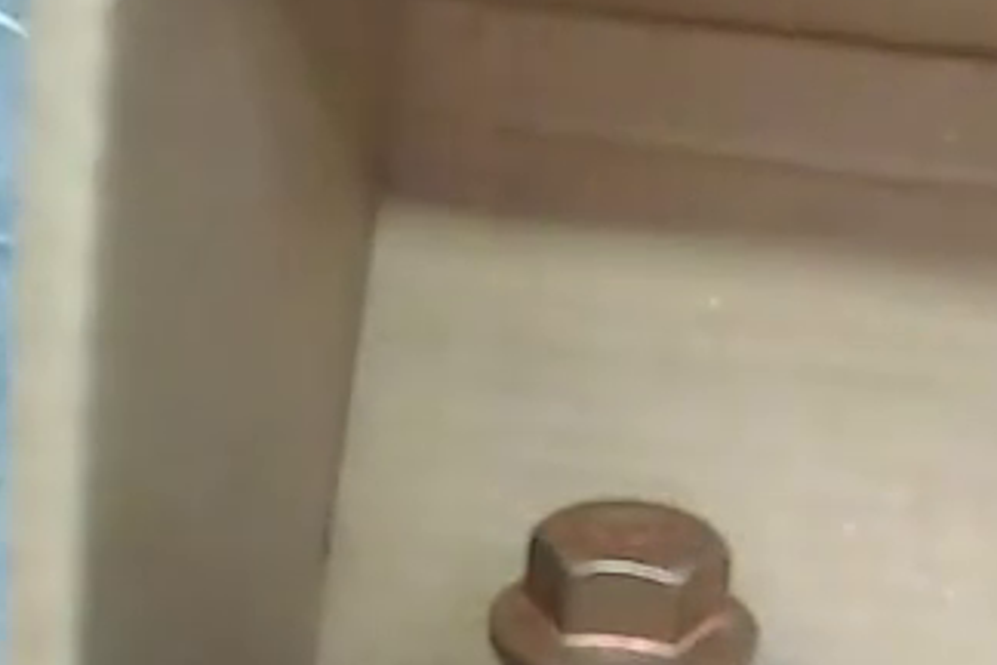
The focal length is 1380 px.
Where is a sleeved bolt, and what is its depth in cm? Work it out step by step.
Position in the image: (623, 601)
Opposite edges: (493, 601), (743, 601)
Span in pixels = 743 - 493 = 250 px
Actual span ≈ 2.0 cm
Distance from the camera = focal length * actual span / span in pixels = 1380 * 2.0 / 250 = 11.0 cm
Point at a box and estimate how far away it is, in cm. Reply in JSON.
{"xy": [189, 370], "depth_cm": 8.9}
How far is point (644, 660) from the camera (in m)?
0.105
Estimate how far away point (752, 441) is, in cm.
12.9
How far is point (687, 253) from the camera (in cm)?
12.7
